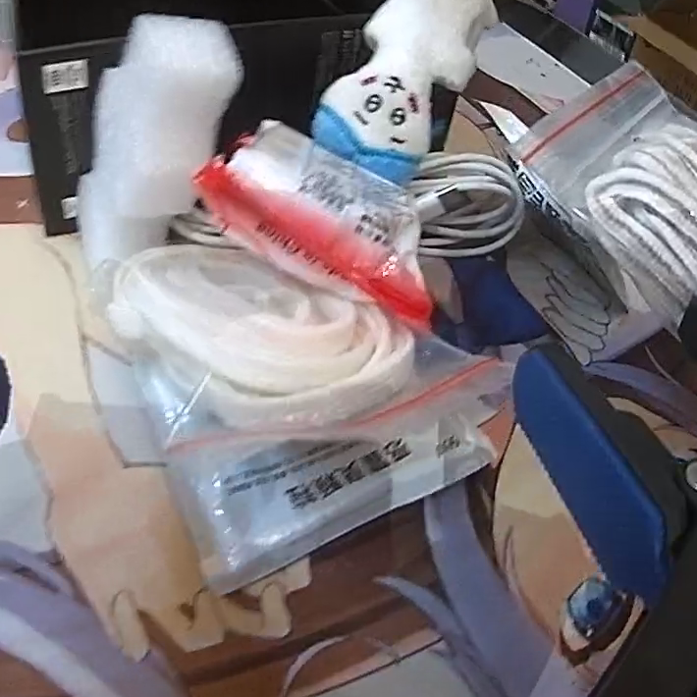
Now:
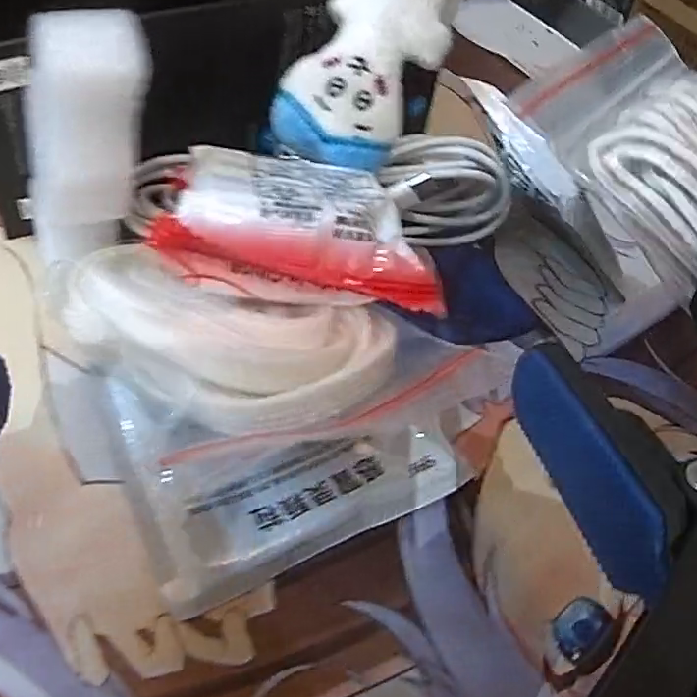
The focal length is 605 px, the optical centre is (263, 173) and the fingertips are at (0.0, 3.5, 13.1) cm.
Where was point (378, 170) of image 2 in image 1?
[406, 183]
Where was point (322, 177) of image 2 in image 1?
[361, 185]
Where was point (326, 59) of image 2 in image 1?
[364, 78]
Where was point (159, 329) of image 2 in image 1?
[191, 329]
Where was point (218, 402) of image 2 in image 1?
[245, 399]
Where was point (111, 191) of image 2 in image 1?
[184, 187]
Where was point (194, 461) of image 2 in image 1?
[229, 447]
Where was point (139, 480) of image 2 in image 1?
[179, 463]
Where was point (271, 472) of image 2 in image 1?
[305, 454]
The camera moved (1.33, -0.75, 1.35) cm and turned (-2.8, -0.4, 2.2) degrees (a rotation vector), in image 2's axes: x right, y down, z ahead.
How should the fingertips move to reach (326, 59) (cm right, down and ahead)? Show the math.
In image 1: (364, 78)
Lens distortion: small
Corrected for the turn = (364, 78) rotated by (2.8, 0.4, -2.2) degrees = (365, 43)
Disparity in x = 365 - 326 = 39 px
Pixels from centre = 365 - 263 = 102 px
Depth = (focal length * move right - pixels from centre * move ahead) / disparity = (605 * 1.33 - 102 * 1.35) / 39 = (804.65 - 137.7) / 39 = 666.95 / 39 = 17.1 cm
Right of the camera = (x - centre x) * depth / focal length = (326 - 263) * 17.1 / 605 = 1.8 cm
Down from the camera = (y - centre y) * depth / focal length = (59 - 173) * 17.1 / 605 = -3.2 cm
From the fingertips = (right, down, depth) - fingertips = (1.8, -3.2, 17.1) - (0.0, 3.5, 13.1) = (1.8, -6.7, 4.0) cm
Between the fingers? no
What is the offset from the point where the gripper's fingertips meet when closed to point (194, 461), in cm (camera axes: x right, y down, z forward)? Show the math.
In image 1: (229, 447)
Lens distortion: too large to triangulate
Estimated depth ≈ 13.4 cm
Right of the camera ≈ -1.7 cm
Down from the camera ≈ 7.0 cm
From the fingertips = (right, down, depth) - fingertips = (-1.7, 7.0, 13.4) - (0.0, 3.5, 13.1) = (-1.7, 3.5, 0.3) cm
Between the fingers? no
